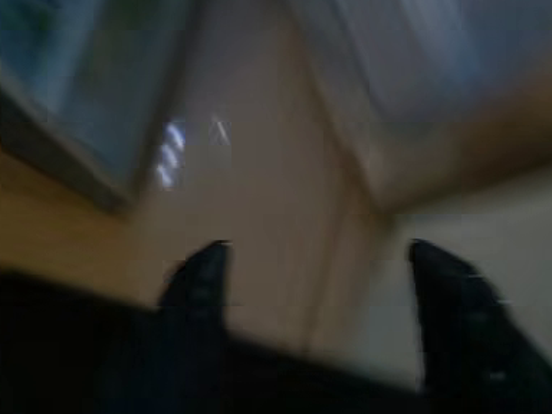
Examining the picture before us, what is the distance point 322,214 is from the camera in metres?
0.772

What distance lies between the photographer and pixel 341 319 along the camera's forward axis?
0.747 m

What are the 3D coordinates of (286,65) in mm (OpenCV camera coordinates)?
(15, -199, 818)

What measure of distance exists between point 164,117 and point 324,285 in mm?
310

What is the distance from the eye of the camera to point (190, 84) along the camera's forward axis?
800 mm

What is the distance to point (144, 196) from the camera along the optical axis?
76.0 centimetres

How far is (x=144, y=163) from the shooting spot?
77.8 cm

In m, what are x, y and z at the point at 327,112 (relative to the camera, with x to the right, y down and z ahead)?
(0.070, -0.129, 0.801)

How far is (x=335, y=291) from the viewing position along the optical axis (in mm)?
754

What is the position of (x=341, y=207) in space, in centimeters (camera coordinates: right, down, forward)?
(8.6, 0.1, 77.6)

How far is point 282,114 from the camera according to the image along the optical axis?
79.4cm

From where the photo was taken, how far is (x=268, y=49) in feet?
2.694

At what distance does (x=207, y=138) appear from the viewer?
78.2 cm
